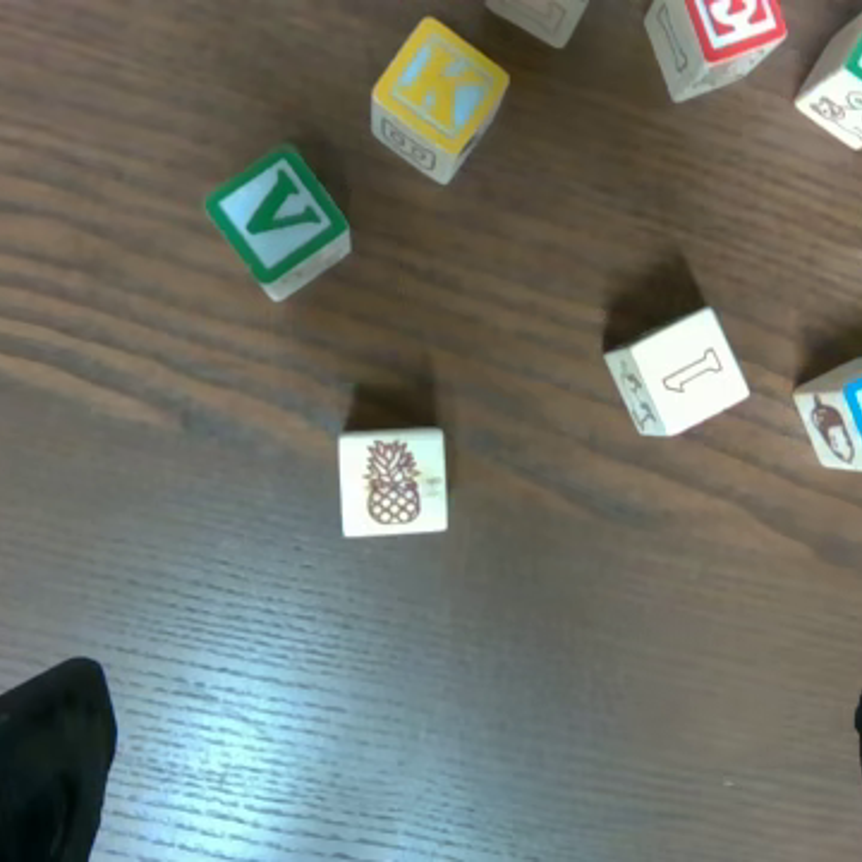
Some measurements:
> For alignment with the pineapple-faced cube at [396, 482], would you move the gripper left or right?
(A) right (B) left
B
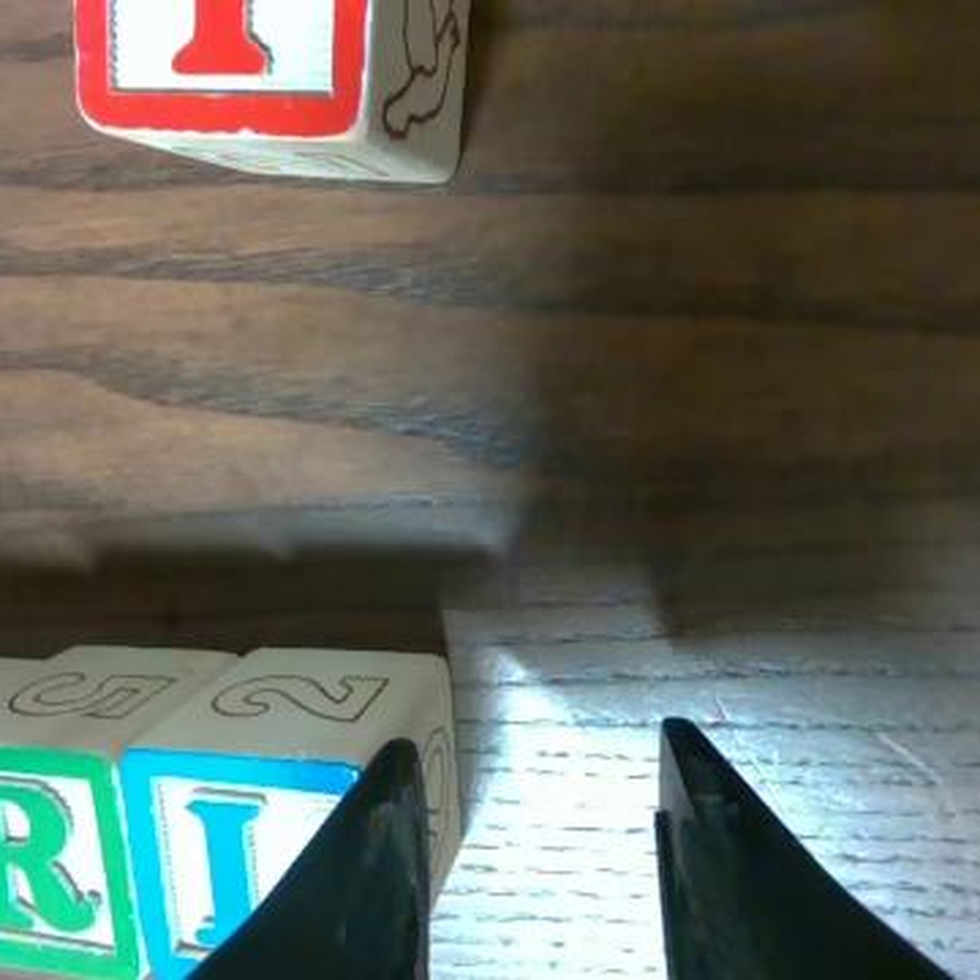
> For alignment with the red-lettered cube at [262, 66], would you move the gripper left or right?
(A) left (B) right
A
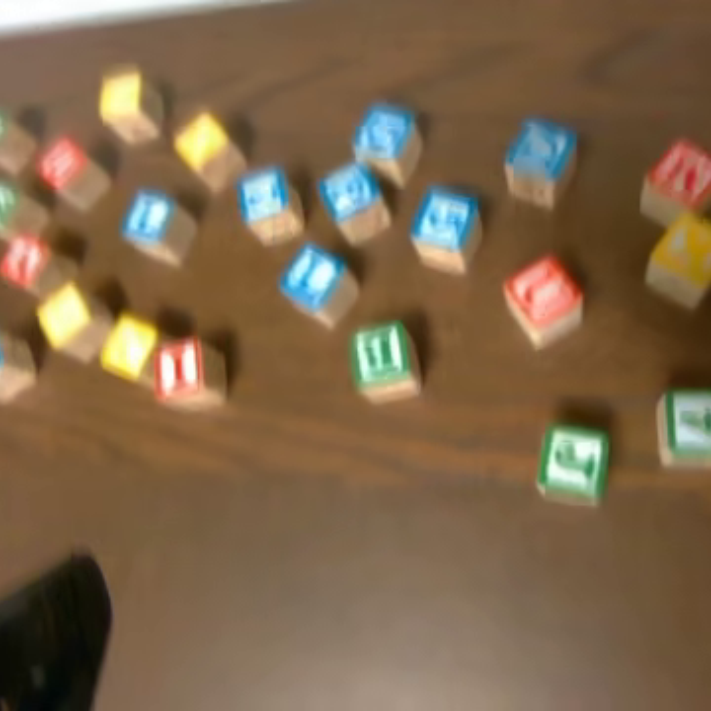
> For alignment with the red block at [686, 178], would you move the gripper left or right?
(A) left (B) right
B
